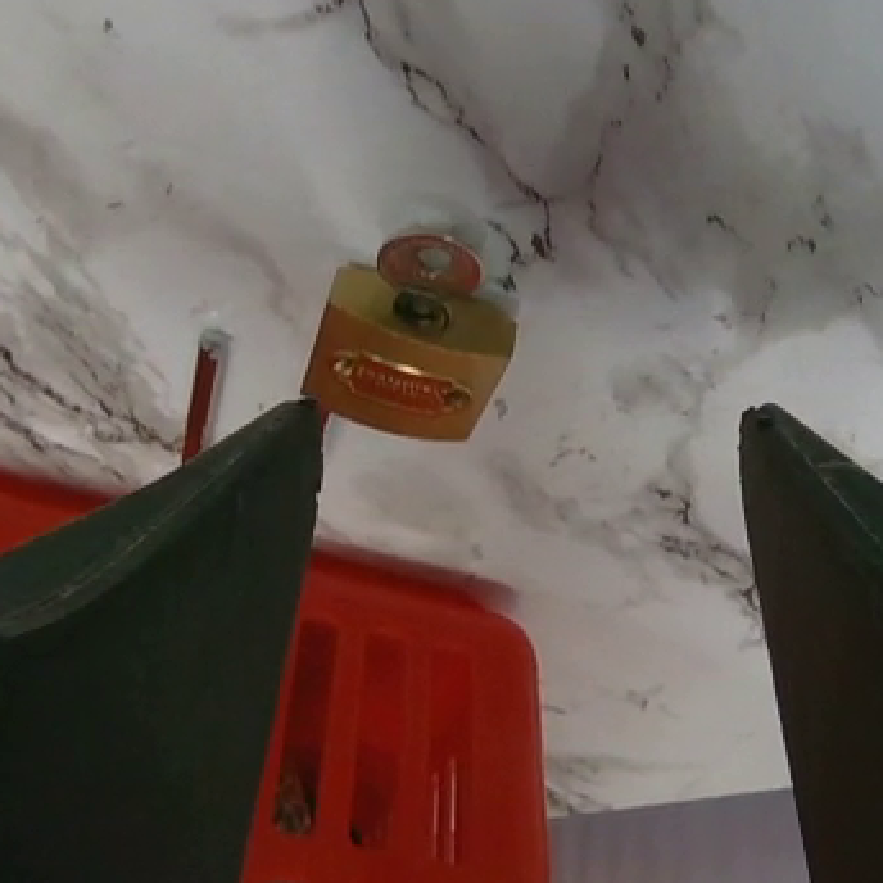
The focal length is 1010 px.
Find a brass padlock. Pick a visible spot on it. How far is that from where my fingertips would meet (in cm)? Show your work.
Where the fingertips would meet: pixel (531, 429), depth ≈ 14.9 cm
Brass padlock: pixel (409, 360), depth ≈ 15.5 cm
Forward = object depth − fingertip depth = 15.5 − 14.9 = 0.6 cm
Right of the fingertips ≈ -1.9 cm
Down from the fingertips ≈ -1.0 cm
Total distance = √(forward² + right² + down²) = √(0.6² + (-1.9)² + (-1.0)²) = 2.2 cm
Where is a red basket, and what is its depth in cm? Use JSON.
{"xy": [404, 766], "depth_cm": 19.5}
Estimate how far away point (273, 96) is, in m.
0.135
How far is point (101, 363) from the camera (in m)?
0.179
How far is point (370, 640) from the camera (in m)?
0.212
